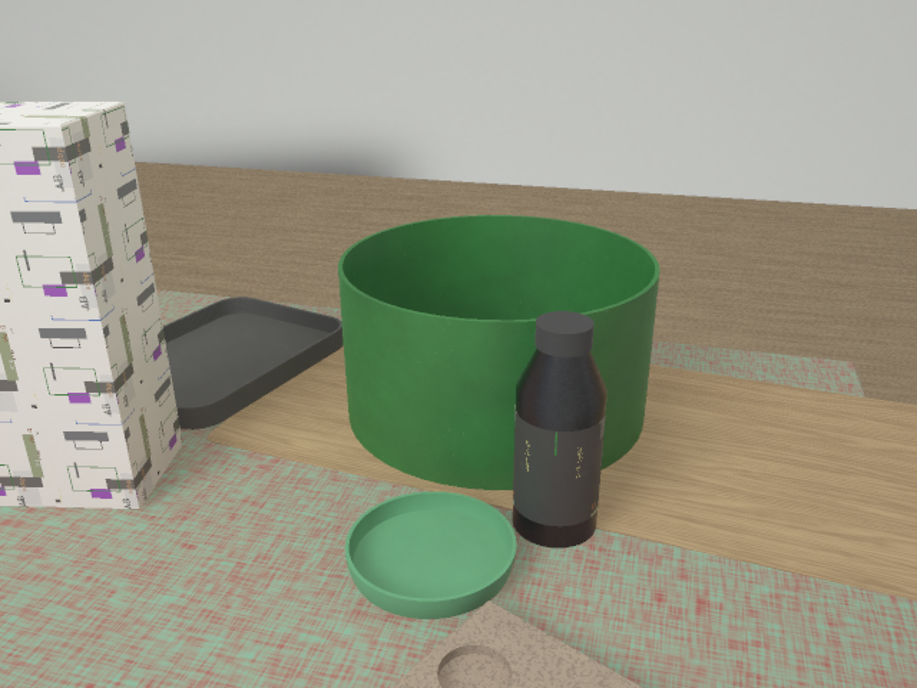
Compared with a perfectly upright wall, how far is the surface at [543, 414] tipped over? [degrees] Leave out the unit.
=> 1
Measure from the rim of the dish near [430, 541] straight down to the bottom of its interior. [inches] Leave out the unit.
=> 0.4
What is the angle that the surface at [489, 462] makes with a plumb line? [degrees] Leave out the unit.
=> 0
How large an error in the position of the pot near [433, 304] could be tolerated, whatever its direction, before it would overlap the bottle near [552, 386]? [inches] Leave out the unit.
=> 0.4
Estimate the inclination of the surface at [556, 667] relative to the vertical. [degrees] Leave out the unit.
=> 90
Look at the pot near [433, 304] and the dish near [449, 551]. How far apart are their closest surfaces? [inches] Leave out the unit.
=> 1.0
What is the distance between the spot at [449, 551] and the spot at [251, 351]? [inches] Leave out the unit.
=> 12.1
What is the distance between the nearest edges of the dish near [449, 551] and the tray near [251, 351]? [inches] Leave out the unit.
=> 6.7
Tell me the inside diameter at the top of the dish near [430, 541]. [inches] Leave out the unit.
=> 3.5
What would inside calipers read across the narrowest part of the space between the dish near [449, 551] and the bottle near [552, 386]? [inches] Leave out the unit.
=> 0.3
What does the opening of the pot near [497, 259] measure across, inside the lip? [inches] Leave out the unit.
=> 8.2
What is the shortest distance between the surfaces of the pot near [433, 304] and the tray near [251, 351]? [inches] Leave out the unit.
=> 2.1
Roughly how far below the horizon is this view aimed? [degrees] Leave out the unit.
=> 25
